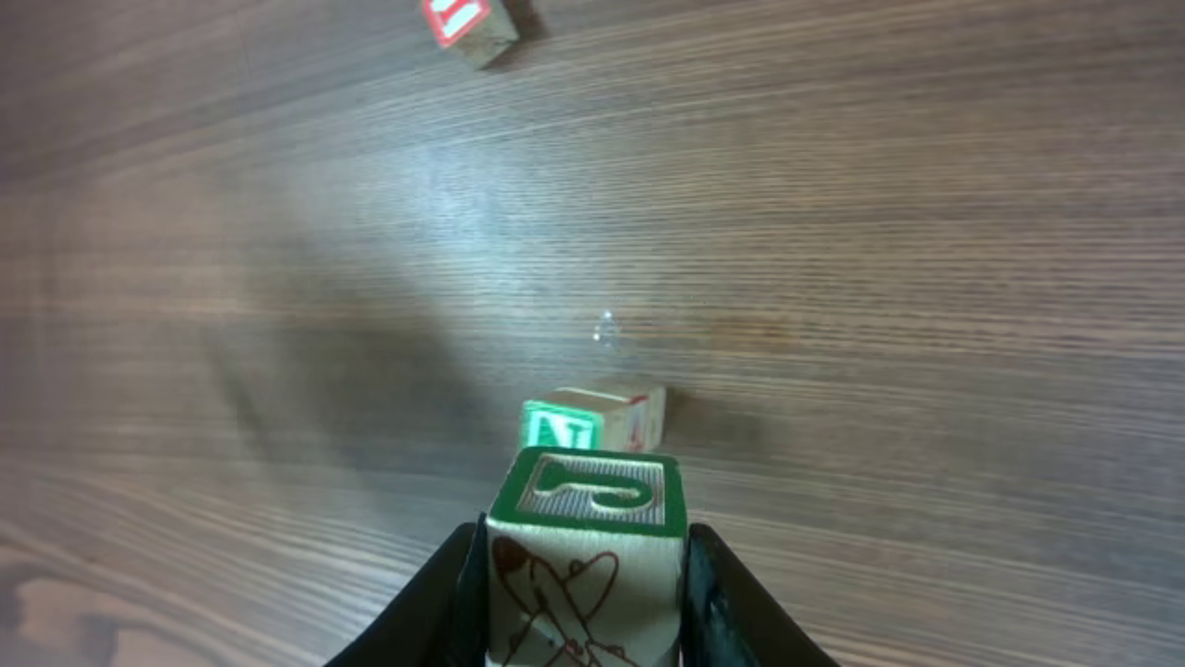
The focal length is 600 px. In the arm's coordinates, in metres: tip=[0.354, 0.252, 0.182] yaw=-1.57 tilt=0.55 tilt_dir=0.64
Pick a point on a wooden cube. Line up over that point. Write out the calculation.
Wooden cube: pixel (586, 525)
Going straight down, the gripper lands at: (585, 552)
Offset right in the picture ≈ 0.003 m
Offset up in the picture ≈ 0.007 m
Picture right, in the arm's axes = (cos(yaw), sin(yaw)) = (cos(-1.57), sin(-1.57)) = (0.001, -1.000)
Picture up, in the arm's axes = (-sin(yaw), cos(yaw)) = (1.000, 0.001)
Move = offset right * picture right + offset up * picture up = 0.003 * (0.001, -1.000) + 0.007 * (1.000, 0.001) = (0.007, -0.003) m
New position = tip + move = (0.354, 0.252) + (0.007, -0.003) = (0.361, 0.249) m
Length of the move = sqrt(0.007^2 + (-0.003)^2) = 0.008 m
Lined up before moving (within 0.02 m)? 0.008 < 0.02, so yes
